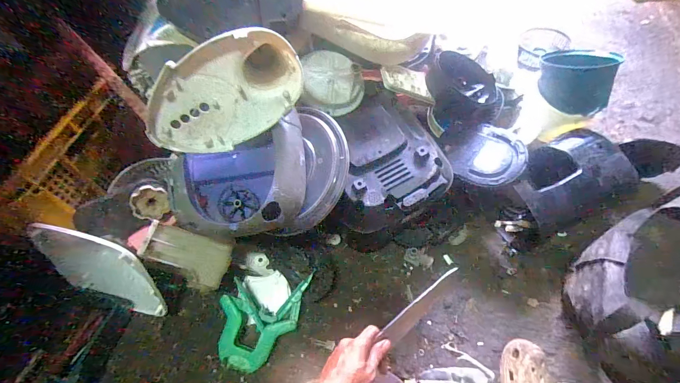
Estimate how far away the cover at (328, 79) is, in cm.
66.5
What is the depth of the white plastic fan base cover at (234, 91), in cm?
51.5
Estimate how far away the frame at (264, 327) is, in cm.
64.4
